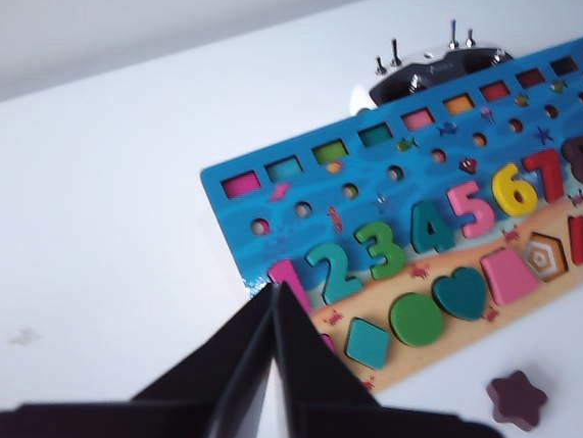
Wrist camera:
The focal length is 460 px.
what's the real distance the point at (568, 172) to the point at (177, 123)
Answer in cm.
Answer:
35.1
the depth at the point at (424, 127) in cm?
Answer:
37.7
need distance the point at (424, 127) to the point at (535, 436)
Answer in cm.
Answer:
23.4
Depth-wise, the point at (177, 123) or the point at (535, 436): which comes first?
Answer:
point at (535, 436)
